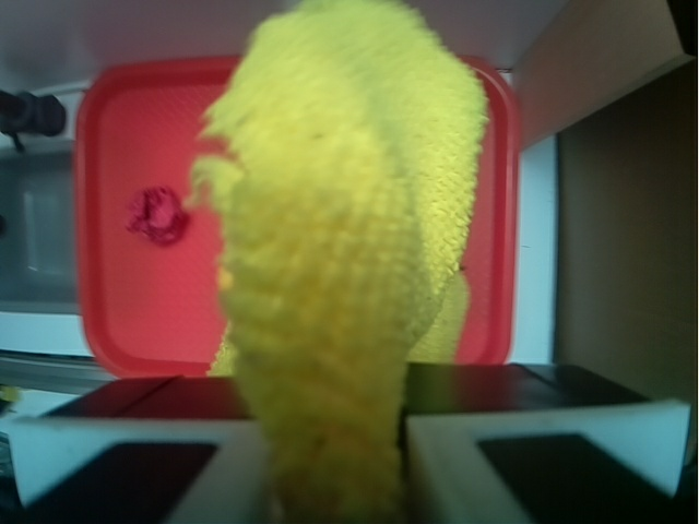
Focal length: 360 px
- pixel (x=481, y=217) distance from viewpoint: 0.320 meters
